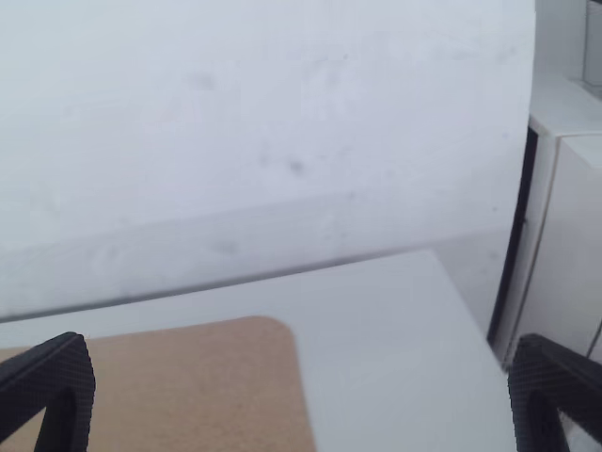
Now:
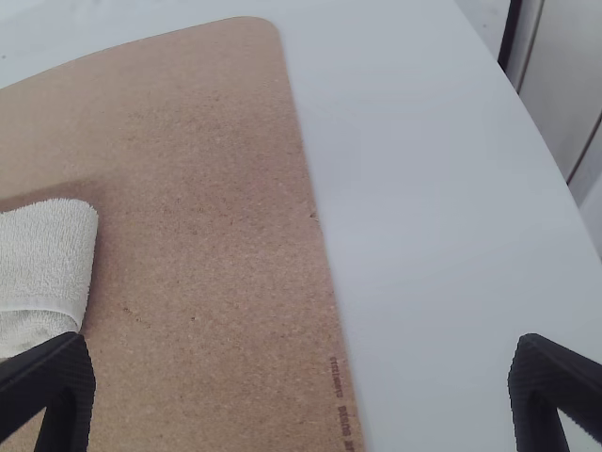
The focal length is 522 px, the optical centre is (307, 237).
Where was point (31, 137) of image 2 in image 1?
hidden
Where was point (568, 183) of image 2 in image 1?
hidden
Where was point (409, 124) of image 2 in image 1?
[409, 430]
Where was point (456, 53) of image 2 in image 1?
[453, 351]
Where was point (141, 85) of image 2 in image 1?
[168, 380]
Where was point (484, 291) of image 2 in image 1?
out of view
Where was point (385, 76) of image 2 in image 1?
[388, 384]
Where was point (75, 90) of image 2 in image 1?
[105, 371]
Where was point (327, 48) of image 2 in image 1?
[337, 356]
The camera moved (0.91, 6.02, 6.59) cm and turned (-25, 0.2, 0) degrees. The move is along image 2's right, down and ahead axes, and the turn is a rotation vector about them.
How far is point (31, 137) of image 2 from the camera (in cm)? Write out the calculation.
In image 1: hidden, so can't triangulate
Depth by eye ≈ 39.6 cm
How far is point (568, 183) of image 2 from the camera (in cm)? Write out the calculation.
In image 1: hidden, so can't triangulate
Depth by eye ≈ 89.3 cm
